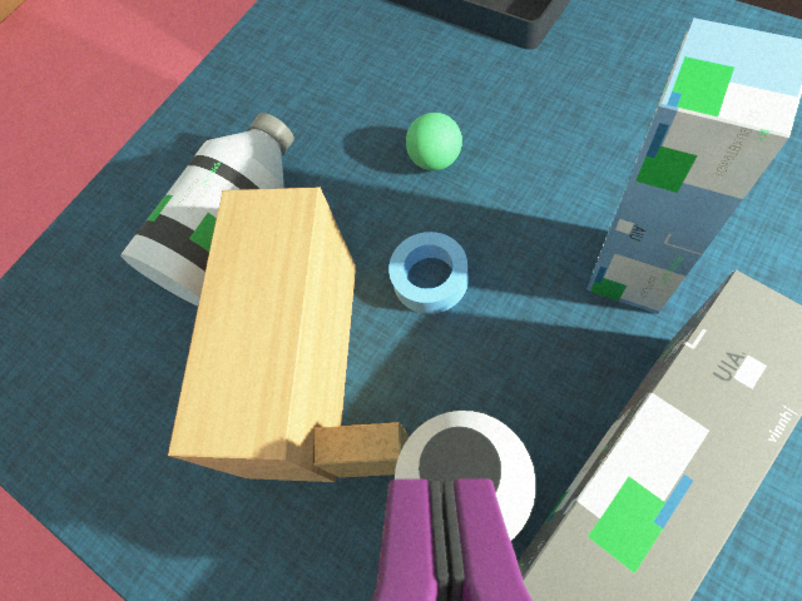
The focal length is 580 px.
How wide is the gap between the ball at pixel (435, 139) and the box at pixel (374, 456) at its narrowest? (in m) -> 0.19
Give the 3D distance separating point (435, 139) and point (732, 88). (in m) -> 0.20
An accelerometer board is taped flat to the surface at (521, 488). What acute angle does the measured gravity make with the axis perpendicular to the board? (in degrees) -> 58
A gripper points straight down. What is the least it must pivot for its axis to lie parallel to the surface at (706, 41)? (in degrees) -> 90
